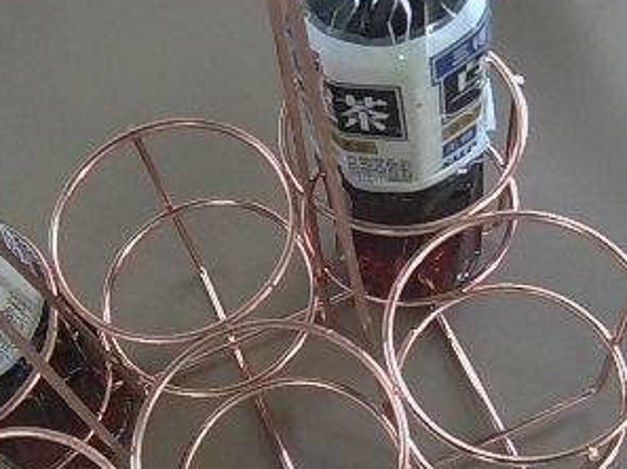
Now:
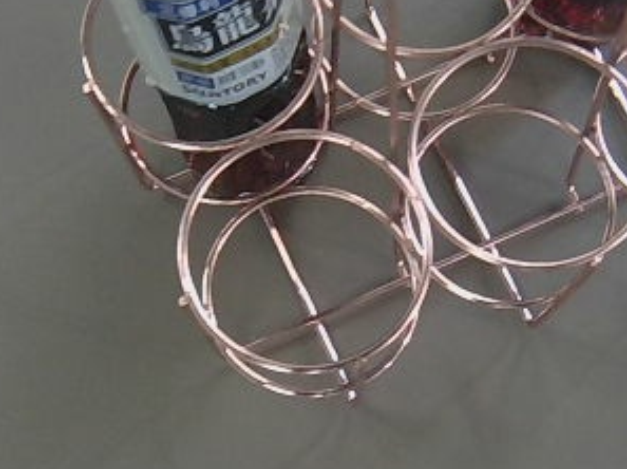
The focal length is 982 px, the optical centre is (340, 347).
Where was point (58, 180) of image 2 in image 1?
out of view
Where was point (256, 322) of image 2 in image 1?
out of view
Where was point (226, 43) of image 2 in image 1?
out of view
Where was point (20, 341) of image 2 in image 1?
out of view
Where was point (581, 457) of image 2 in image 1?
out of view
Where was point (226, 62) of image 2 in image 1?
out of view
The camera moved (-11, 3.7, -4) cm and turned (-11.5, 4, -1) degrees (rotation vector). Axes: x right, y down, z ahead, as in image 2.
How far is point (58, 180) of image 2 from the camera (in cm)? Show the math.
Same point in image 1: out of view, so can't triangulate
Depth by eye ≈ 46.2 cm
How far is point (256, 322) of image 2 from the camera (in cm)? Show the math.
Same point in image 1: out of view, so can't triangulate
Depth by eye ≈ 45.0 cm
